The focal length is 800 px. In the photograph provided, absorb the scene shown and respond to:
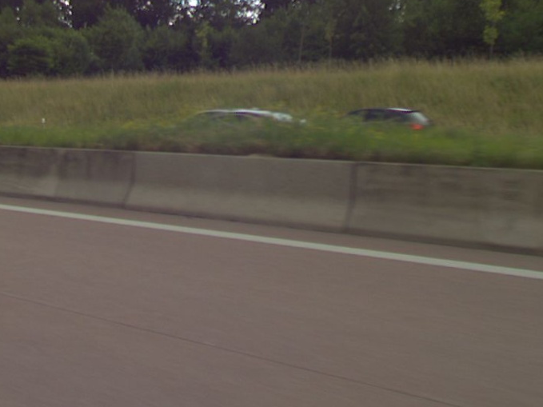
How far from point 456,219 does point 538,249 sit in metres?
0.88

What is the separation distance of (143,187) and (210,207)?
1.31 metres

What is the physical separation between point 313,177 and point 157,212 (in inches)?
93.6

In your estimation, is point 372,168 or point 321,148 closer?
point 372,168

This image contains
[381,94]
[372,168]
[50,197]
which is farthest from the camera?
[381,94]

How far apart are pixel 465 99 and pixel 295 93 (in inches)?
347

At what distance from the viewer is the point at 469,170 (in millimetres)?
8929

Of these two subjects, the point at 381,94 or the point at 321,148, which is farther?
the point at 381,94

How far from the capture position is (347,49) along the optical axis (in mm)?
59525

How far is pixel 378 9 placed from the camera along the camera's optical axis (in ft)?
193

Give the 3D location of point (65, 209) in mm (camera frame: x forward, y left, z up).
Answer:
(11503, 3010, -108)

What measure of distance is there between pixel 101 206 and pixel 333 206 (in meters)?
3.69

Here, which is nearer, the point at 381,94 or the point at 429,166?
the point at 429,166

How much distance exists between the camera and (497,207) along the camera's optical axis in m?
8.78

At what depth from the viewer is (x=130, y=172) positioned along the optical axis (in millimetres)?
11520

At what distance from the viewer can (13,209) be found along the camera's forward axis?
11322 millimetres

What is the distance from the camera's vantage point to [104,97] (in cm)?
4790

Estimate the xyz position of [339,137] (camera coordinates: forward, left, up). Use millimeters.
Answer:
(10387, -831, 822)

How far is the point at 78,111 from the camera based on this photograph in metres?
45.6

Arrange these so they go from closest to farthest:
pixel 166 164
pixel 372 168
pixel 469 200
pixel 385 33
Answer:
pixel 469 200 → pixel 372 168 → pixel 166 164 → pixel 385 33

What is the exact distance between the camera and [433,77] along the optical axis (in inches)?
1522

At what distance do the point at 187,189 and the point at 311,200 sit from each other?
1.90 metres

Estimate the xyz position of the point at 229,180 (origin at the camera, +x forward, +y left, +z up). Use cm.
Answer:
(1056, 56, 29)
